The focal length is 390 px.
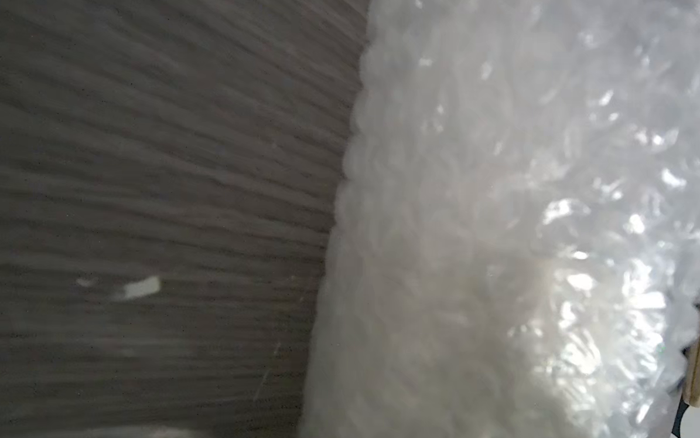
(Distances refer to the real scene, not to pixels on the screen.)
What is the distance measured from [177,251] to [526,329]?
6.6 cm

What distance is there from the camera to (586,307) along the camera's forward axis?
2.41 inches

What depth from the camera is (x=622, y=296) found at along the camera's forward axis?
6.1 centimetres

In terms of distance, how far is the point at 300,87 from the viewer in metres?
0.088

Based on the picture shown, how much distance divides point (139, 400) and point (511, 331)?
0.072 meters

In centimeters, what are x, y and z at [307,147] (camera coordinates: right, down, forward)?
(-0.8, -1.4, 8.9)

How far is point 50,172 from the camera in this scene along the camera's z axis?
72 mm

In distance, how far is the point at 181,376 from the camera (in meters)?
0.086

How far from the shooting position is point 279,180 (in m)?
0.089

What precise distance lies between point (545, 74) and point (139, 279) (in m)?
0.077

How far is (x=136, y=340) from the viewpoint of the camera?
0.081m

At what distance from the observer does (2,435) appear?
0.072 meters

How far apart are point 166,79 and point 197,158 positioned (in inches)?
0.51

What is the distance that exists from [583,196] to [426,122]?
2.9 centimetres

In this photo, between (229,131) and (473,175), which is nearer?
(473,175)

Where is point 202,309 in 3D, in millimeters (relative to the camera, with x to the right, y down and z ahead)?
(-29, 18, 86)

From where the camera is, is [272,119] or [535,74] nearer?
[535,74]

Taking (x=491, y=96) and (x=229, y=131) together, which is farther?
(x=229, y=131)

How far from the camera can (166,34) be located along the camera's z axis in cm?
7.8

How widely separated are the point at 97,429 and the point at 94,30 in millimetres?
64

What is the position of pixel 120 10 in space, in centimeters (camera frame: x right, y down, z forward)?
(-3.5, -3.0, 7.4)
